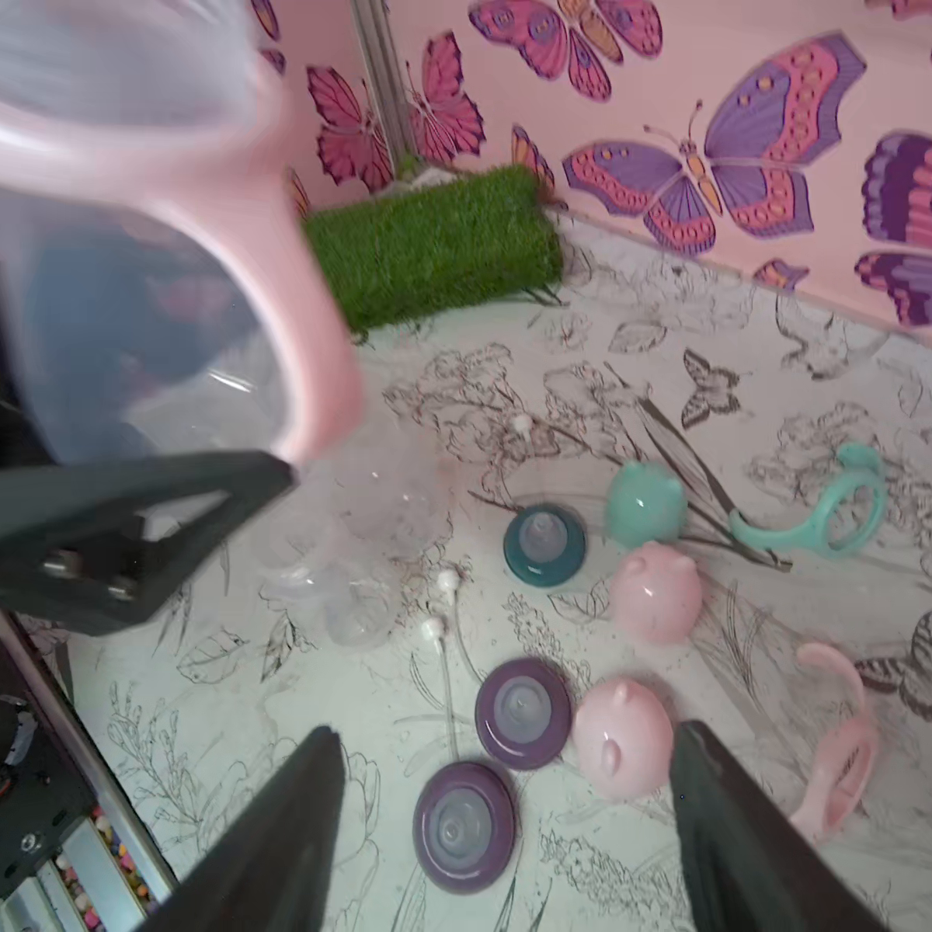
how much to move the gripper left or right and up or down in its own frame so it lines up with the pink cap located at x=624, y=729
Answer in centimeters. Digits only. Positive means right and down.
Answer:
(7.3, 20.3)
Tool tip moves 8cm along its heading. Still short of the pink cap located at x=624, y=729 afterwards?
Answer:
Yes.
